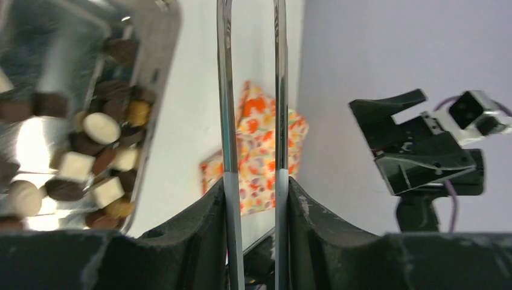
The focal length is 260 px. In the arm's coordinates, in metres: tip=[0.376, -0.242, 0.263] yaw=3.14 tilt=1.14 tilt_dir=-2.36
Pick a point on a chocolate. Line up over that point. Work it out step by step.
Chocolate: at (16, 110)
Where the gripper would land: (68, 141)
Offset right in the image ≈ -0.038 m
Offset up in the image ≈ 0.036 m
Image right, in the arm's axes = (cos(yaw), sin(yaw)) = (cos(3.14), sin(3.14)) = (-1.000, 0.002)
Image up, in the arm's axes = (-sin(yaw), cos(yaw)) = (-0.002, -1.000)
Move = offset right · image right + offset up · image up = -0.038 · (-1.000, 0.002) + 0.036 · (-0.002, -1.000) = (0.038, -0.036) m
Goal = tip + move = (0.376, -0.242) + (0.038, -0.036) = (0.414, -0.278) m
Length of the move = √(0.038² + (-0.036)²) = 0.052 m
Lined up already (within 0.02 m)? 0.052 ≥ 0.02, so no
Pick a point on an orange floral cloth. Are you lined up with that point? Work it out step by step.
Orange floral cloth: at (255, 121)
Where the gripper would land: (68, 141)
Offset right in the image ≈ 0.336 m
Offset up in the image ≈ -0.005 m, after correcting for the viewing angle (in raw pixels, the point is above the landing spot)
Image right, in the arm's axes = (cos(yaw), sin(yaw)) = (cos(3.14), sin(3.14)) = (-1.000, 0.002)
Image up, in the arm's axes = (-sin(yaw), cos(yaw)) = (-0.002, -1.000)
Move = offset right · image right + offset up · image up = 0.336 · (-1.000, 0.002) + (-0.005) · (-0.002, -1.000) = (-0.336, 0.006) m
Goal = tip + move = (0.376, -0.242) + (-0.336, 0.006) = (0.040, -0.236) m
Length of the move = √((-0.336)² + 0.006²) = 0.336 m
Lined up (within 0.02 m)? 0.336 ≥ 0.02, so no
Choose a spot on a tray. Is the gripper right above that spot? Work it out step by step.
Tray: at (55, 31)
Where the gripper would land: (68, 141)
Offset right in the image ≈ 0.003 m
Offset up in the image ≈ 0.112 m
Image right, in the arm's axes = (cos(yaw), sin(yaw)) = (cos(3.14), sin(3.14)) = (-1.000, 0.002)
Image up, in the arm's axes = (-sin(yaw), cos(yaw)) = (-0.002, -1.000)
Move = offset right · image right + offset up · image up = 0.003 · (-1.000, 0.002) + 0.112 · (-0.002, -1.000) = (-0.003, -0.112) m
Goal = tip + move = (0.376, -0.242) + (-0.003, -0.112) = (0.373, -0.354) m
Length of the move = √((-0.003)² + (-0.112)²) = 0.112 m
Lined up (within 0.02 m)? 0.112 ≥ 0.02, so no
